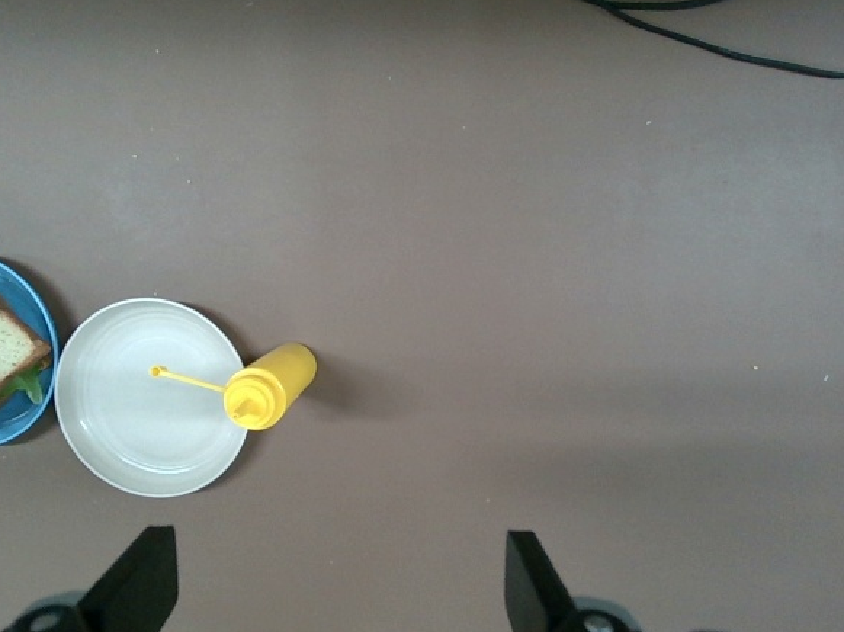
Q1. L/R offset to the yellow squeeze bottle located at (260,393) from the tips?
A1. 75 mm left

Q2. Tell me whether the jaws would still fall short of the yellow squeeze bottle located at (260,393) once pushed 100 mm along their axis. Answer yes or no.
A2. yes

